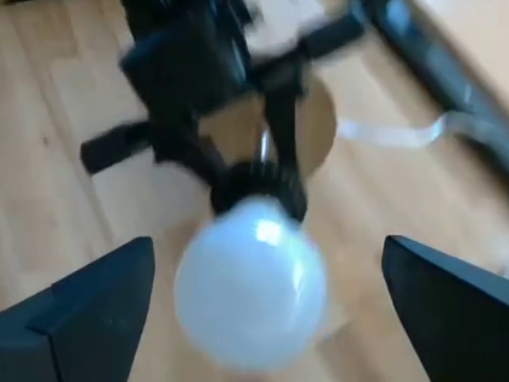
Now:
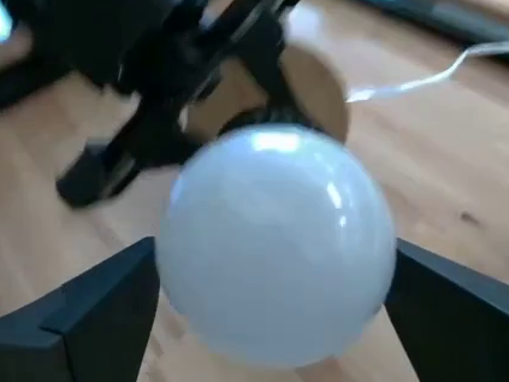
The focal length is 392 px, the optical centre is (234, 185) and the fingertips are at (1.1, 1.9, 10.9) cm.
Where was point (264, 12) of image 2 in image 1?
[297, 67]
